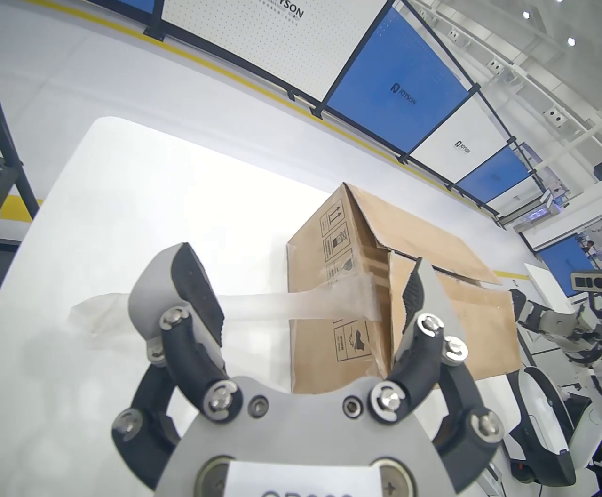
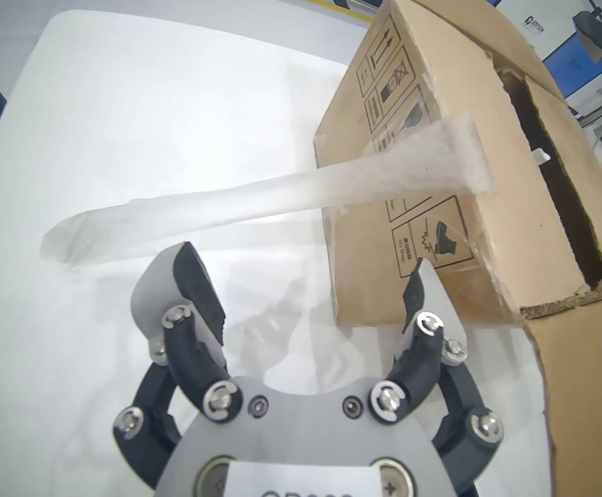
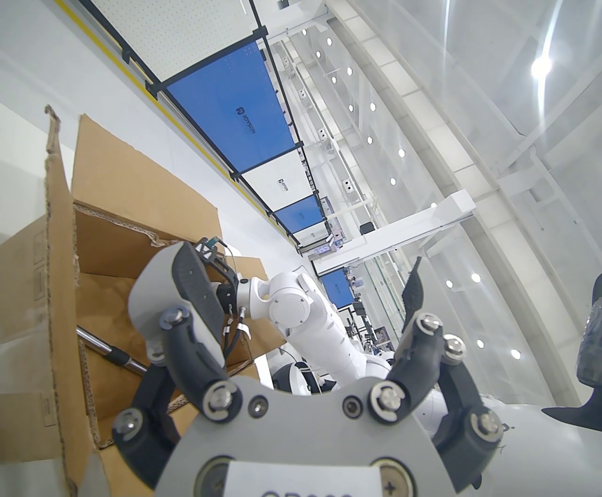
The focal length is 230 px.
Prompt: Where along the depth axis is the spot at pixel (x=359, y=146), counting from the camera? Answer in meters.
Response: 7.06

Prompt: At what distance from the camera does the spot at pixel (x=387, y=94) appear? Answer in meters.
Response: 5.66

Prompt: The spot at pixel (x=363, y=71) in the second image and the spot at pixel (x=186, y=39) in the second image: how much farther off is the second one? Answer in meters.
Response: 0.09

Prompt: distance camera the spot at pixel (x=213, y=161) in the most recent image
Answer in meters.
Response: 2.74

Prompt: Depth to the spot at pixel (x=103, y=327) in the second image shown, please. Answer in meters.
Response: 0.16

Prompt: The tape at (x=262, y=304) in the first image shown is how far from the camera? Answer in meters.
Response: 0.31

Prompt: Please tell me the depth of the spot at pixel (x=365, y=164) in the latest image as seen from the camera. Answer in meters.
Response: 7.00

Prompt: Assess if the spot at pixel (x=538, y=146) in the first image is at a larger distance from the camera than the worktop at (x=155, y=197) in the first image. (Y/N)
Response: Y

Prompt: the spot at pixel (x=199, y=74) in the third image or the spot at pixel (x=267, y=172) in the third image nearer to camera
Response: spot at pixel (x=199, y=74) in the third image

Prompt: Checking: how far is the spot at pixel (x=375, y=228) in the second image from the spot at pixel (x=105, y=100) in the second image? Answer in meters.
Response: 0.30

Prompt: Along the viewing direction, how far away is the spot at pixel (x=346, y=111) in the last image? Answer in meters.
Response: 7.12

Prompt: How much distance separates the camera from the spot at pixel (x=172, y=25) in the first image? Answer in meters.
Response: 1.53

